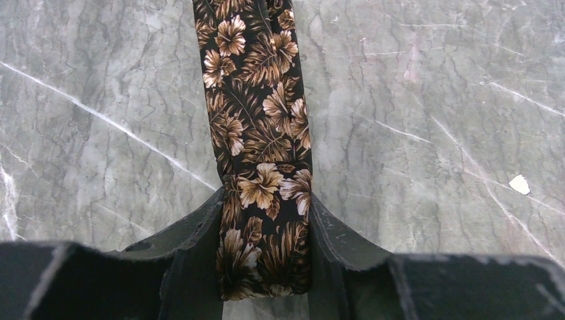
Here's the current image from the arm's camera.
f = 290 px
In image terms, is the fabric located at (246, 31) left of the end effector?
yes

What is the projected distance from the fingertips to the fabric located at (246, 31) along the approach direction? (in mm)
About 86 mm along the axis.

